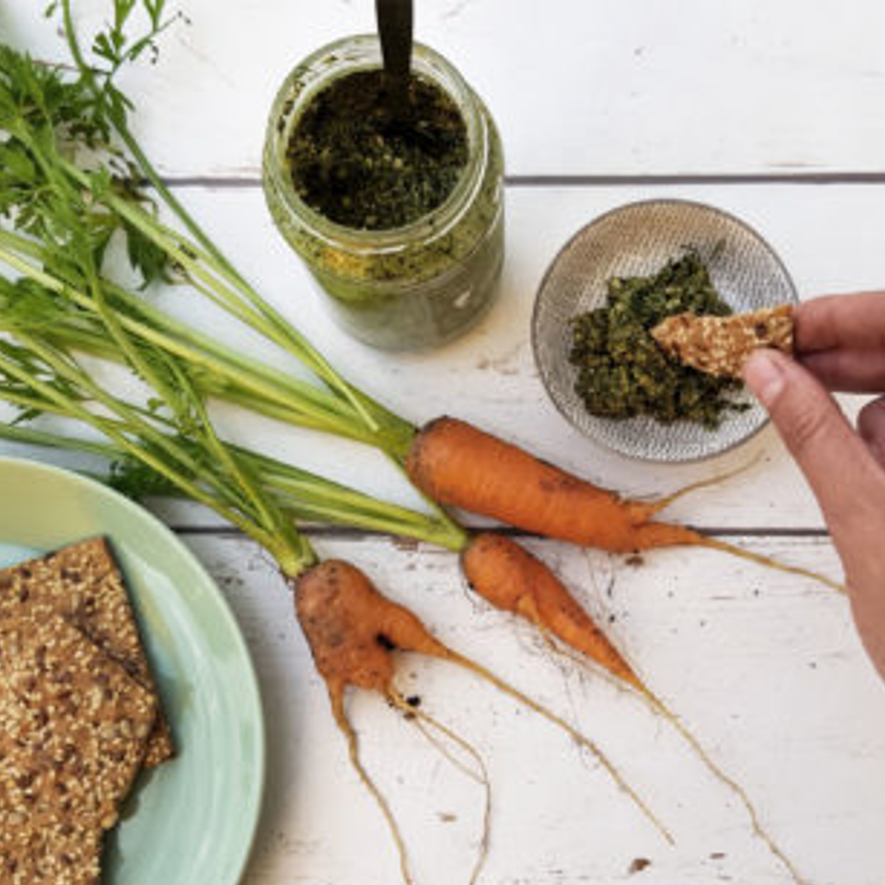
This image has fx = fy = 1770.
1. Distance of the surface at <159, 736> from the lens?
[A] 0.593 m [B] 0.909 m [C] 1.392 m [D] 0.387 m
[A] 0.593 m
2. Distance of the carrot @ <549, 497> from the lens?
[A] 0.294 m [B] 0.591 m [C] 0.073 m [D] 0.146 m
[B] 0.591 m
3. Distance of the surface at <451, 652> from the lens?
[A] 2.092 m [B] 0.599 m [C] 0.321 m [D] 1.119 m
[B] 0.599 m
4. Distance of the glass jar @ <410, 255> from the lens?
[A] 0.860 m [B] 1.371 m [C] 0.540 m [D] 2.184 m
[C] 0.540 m
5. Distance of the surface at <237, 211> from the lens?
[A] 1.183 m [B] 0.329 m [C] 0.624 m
[C] 0.624 m
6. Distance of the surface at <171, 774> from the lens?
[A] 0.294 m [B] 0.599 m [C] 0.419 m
[B] 0.599 m
